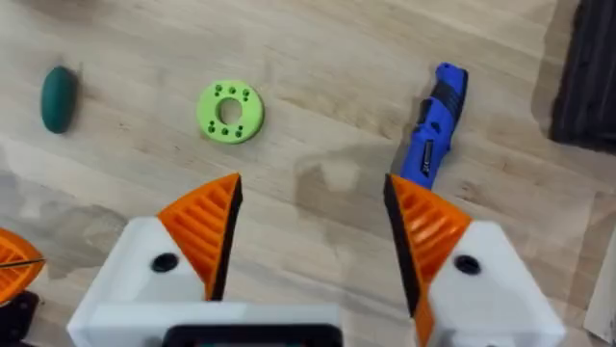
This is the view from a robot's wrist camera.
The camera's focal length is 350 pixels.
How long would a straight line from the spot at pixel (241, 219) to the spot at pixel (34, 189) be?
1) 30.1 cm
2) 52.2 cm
1) 30.1 cm
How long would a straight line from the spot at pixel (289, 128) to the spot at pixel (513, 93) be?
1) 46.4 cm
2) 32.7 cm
2) 32.7 cm
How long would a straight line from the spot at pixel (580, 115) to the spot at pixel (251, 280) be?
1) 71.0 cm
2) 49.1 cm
2) 49.1 cm
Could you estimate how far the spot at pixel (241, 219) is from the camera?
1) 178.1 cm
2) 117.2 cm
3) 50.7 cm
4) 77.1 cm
3) 50.7 cm
